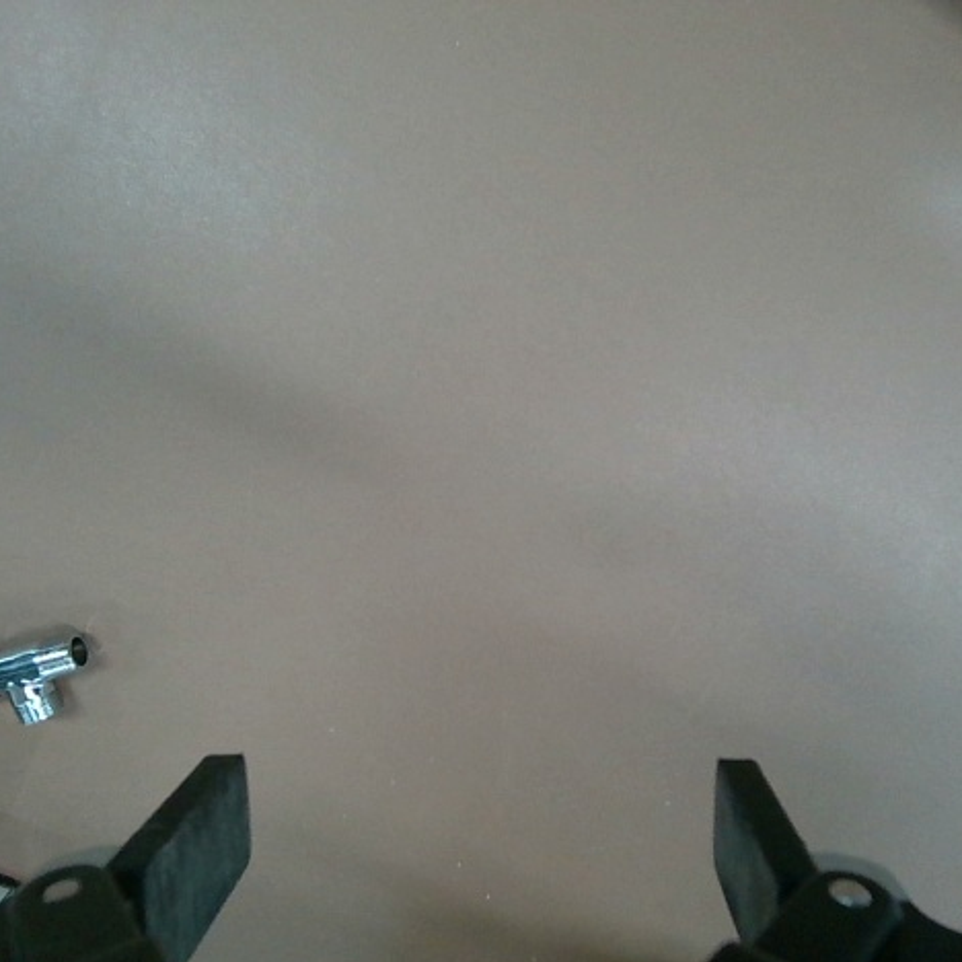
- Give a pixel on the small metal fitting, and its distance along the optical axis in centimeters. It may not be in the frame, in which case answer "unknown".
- [21, 679], 37.5 cm
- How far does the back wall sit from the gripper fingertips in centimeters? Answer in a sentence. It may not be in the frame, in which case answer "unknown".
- unknown
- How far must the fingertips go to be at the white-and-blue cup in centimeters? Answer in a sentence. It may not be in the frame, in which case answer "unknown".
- unknown
